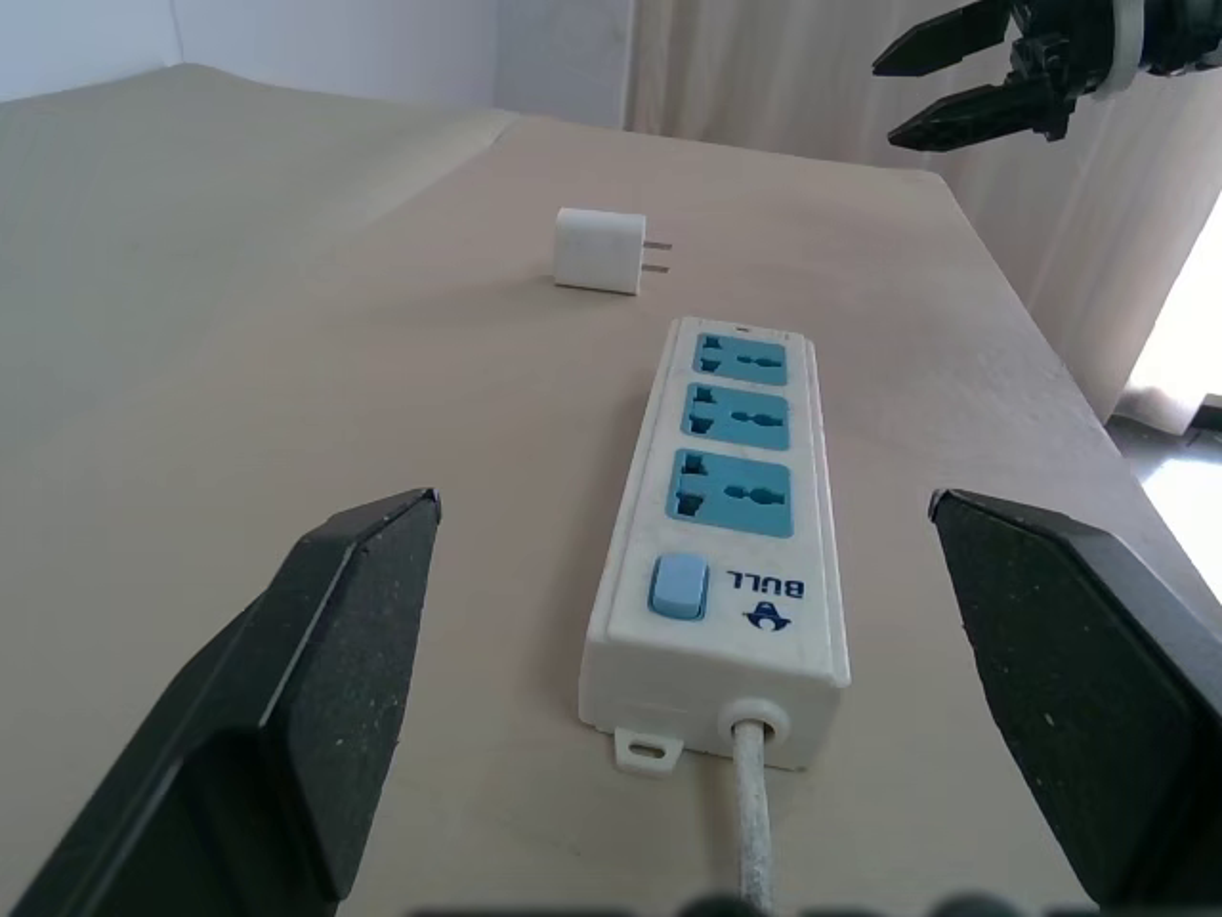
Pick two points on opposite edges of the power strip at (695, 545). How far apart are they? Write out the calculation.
Real size ≈ 5.6 cm
Edge pixels: (611, 545), (835, 545)
Size in the image = 835 − 611 = 224 px
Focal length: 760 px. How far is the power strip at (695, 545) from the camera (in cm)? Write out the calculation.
Distance = focal length × real size ÷ size in the image = 760 × 5.6 ÷ 224 = 19.0 cm
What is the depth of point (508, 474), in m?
0.27
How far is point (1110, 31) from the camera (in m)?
0.34
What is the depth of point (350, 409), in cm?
29.3
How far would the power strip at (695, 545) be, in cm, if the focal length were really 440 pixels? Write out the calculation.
Distance = focal length × real size ÷ size in the image = 440 × 5.6 ÷ 224 = 11.0 cm
